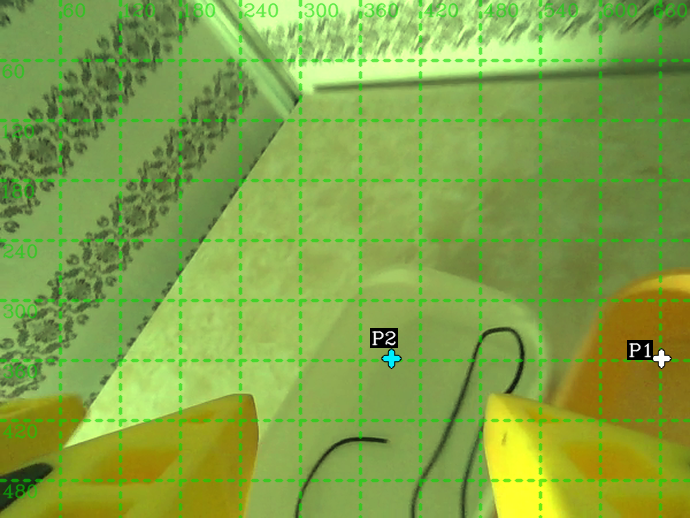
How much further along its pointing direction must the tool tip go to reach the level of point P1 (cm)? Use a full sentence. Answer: Along the tool axis, point P1 sits beyond the tool tip by 15.8 cm.
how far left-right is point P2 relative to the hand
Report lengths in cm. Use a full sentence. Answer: Centering the tool tip on point P2 calls for a sideways translation of 2.0 cm right.
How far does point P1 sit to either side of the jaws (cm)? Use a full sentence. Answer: The left/right gap between the gripper fingers and point P1 measures 18.8 cm right.
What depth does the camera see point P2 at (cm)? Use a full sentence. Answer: The depth of point P2 is 38.1 cm.
